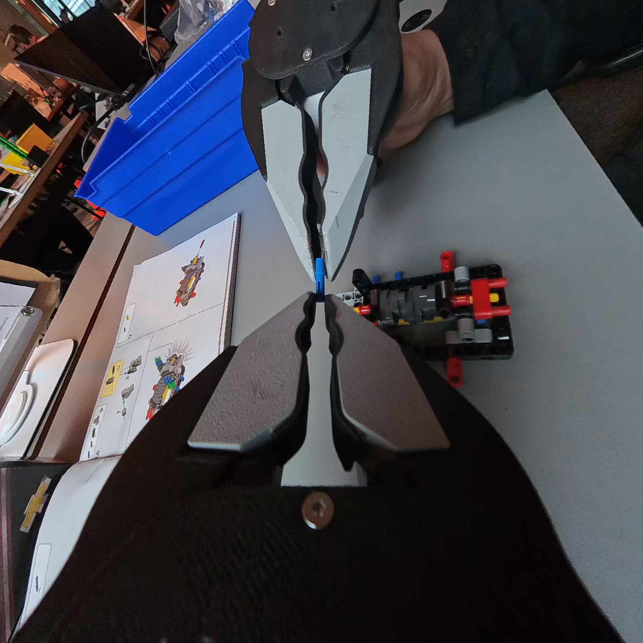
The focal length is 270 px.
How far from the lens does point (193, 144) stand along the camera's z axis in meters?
0.32

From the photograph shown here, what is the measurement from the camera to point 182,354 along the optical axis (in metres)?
0.27

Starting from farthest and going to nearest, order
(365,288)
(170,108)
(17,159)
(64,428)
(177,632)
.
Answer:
(17,159) → (170,108) → (64,428) → (365,288) → (177,632)

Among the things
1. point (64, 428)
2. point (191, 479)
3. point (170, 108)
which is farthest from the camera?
point (170, 108)

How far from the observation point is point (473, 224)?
187 mm

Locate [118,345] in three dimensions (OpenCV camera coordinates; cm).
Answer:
(-25.7, 3.0, 34.1)

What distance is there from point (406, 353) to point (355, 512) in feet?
0.18

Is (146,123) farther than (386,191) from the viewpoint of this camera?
Yes

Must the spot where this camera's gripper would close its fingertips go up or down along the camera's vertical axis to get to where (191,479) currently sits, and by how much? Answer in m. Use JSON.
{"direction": "down", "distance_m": 0.049}

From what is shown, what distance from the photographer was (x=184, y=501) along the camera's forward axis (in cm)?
5.4

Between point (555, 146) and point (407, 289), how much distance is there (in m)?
0.15

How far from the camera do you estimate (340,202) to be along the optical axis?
137mm

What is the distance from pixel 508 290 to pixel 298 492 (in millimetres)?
166

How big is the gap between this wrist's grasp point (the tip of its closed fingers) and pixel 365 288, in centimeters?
3.7

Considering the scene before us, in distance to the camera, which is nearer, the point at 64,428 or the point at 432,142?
the point at 432,142

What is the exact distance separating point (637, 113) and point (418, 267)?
4.089 feet

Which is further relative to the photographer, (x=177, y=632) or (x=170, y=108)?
(x=170, y=108)

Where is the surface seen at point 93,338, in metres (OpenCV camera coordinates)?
(-0.330, 0.024, 0.392)

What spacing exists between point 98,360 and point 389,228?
39.9 cm

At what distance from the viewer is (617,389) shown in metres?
0.12

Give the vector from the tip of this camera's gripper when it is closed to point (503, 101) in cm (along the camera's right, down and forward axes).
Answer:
(14.3, -15.8, 6.0)

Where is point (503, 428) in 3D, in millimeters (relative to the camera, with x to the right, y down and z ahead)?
(91, 54, 135)

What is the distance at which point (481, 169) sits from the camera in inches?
7.93

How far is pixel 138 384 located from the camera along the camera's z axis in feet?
0.94

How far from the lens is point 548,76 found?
0.20 metres

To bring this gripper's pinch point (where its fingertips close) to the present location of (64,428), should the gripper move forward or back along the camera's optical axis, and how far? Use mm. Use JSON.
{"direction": "forward", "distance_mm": 175}

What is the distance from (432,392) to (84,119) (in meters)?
2.42
